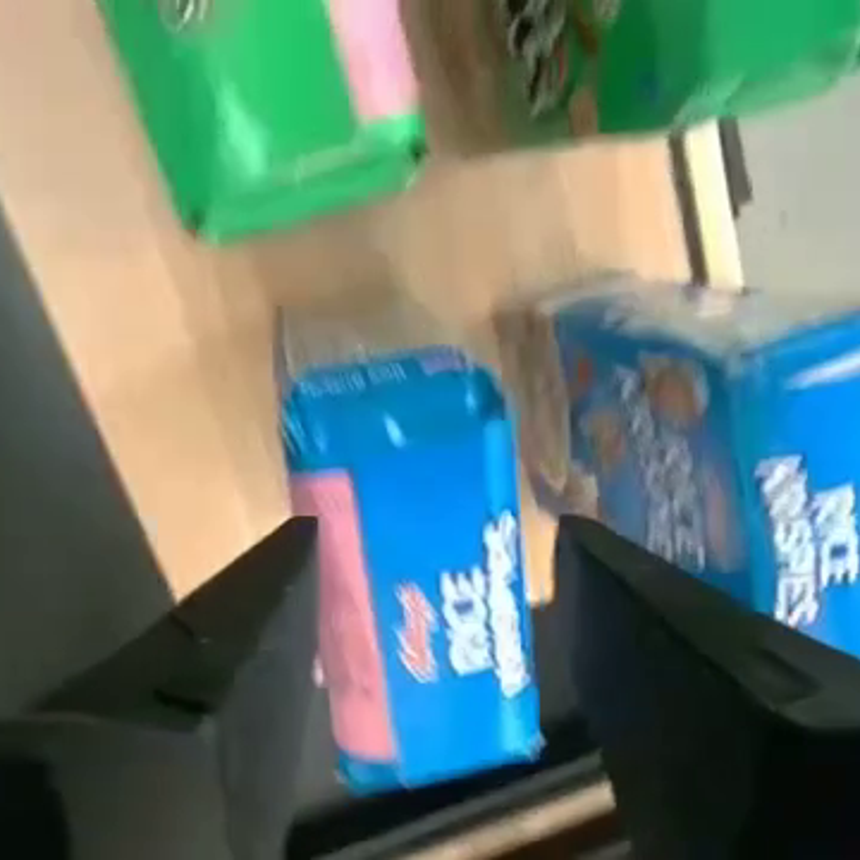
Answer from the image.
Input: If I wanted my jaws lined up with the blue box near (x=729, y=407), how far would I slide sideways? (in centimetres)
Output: 5 cm to the right
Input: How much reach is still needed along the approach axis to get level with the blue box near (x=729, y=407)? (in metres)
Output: Roughly 0.04 m
